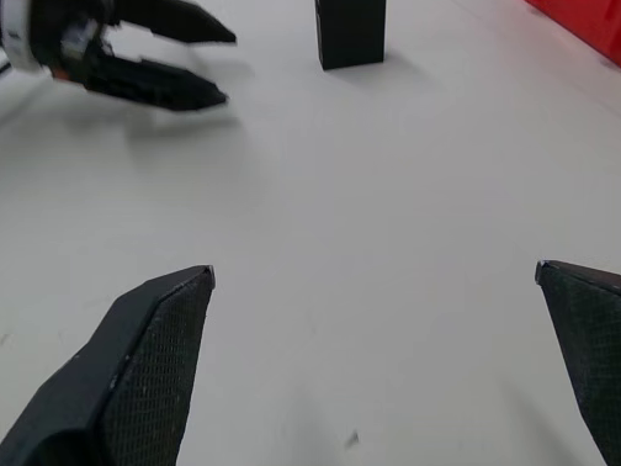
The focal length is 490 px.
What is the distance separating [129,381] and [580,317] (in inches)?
2.95

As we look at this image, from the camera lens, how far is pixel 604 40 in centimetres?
32.7

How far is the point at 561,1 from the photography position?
35.6cm

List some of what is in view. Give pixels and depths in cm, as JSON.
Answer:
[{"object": "box", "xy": [349, 20], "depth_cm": 31.5}]

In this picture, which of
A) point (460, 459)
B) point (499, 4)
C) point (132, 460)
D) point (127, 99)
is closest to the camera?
point (132, 460)

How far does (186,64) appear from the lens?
0.350 meters

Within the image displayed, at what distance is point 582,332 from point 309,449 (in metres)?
0.108

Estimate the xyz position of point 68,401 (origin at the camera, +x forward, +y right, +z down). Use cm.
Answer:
(6.0, -3.0, 2.1)

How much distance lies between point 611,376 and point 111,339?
77 millimetres

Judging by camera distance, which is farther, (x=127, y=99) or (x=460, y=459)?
(x=127, y=99)

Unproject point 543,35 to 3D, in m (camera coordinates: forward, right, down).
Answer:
(0.362, 0.177, -0.150)

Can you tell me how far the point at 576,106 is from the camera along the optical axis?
30.2 cm

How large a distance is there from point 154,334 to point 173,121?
0.863ft

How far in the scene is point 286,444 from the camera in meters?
0.165

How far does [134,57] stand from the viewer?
1.183 feet

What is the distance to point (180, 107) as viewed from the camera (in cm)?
28.7

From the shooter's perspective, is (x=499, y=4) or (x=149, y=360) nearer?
(x=149, y=360)

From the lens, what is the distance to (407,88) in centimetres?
32.5
